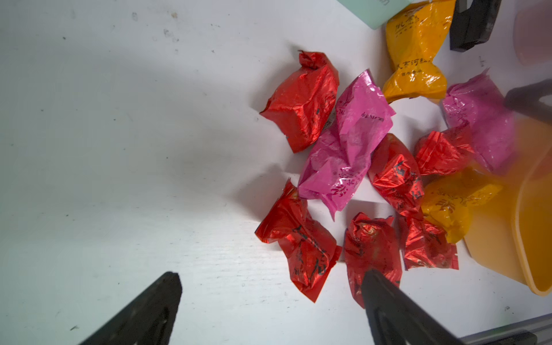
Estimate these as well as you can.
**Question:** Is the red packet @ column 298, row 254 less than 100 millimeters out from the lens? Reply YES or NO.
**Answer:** NO

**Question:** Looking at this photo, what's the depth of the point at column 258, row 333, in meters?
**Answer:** ~0.18 meters

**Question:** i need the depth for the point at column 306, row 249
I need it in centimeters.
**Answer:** ~16 centimeters

